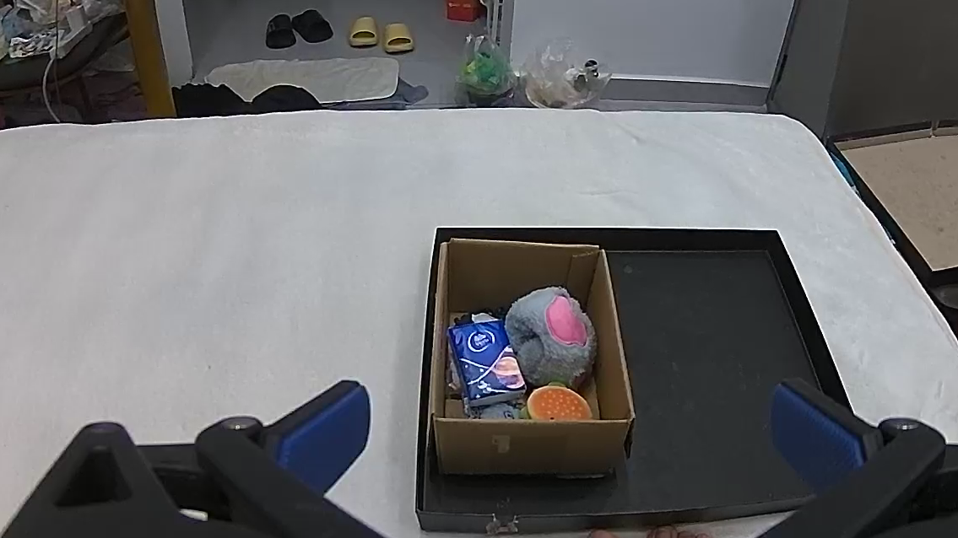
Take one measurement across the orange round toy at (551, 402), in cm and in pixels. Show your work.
True size ≈ 4.8 cm
Endpoints: (526, 402), (588, 402)
Size in the image = 588 - 526 = 62 px
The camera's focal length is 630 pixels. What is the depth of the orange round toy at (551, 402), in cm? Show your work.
Distance from the camera = focal length × true size / size in the image = 630 × 4.8 / 62 = 48.8 cm
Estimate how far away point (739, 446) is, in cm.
50.2
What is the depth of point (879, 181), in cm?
85.0
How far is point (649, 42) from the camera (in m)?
1.747
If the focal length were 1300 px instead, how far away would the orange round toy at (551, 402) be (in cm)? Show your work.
Distance from the camera = focal length × true size / size in the image = 1300 × 4.8 / 62 = 100.6 cm
